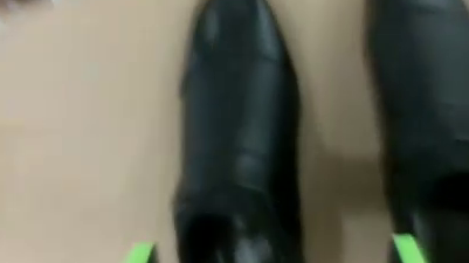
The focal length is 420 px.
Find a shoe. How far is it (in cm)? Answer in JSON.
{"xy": [238, 223], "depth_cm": 21.9}
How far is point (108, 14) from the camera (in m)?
0.35
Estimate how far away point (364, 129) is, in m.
0.29
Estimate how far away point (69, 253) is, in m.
0.35
